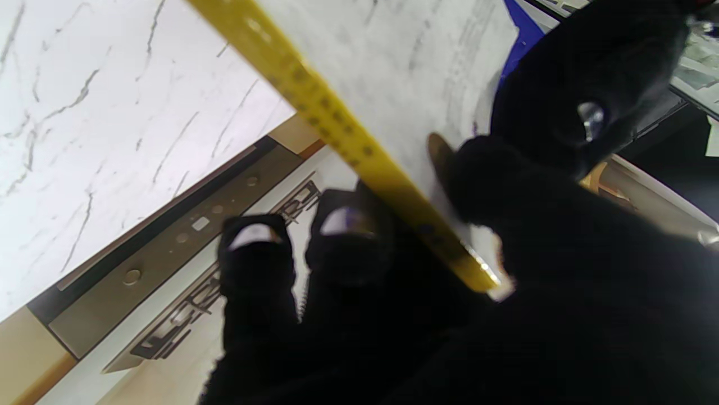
### Estimate the camera's range to the spot at (91, 66).
A) 22.8 centimeters B) 36.3 centimeters
A

### Can you tell how far the spot at (48, 248) is from the camera?
A) 29.5 centimeters B) 64.3 centimeters C) 139.9 centimeters D) 13.6 centimeters
A

### Who's farther from the camera here, the spot at (27, 281) or the spot at (73, 145)?
A) the spot at (27, 281) B) the spot at (73, 145)
A

### From where this photo was taken, how far away is the spot at (151, 184)?
A) 17.5 centimeters B) 78.3 centimeters C) 165.6 centimeters D) 37.0 centimeters
D

### Need depth of the spot at (33, 31) from the camera.
A) 4.3 centimeters B) 18.6 centimeters C) 9.0 centimeters
B

### Work out how far the spot at (135, 369) is from the camera's viewpoint.
A) 41.6 centimeters B) 21.3 centimeters
A

### How far off is the spot at (27, 281) from the spot at (91, 66)?
A) 11.2 centimeters B) 23.0 centimeters C) 16.0 centimeters D) 7.8 centimeters
B

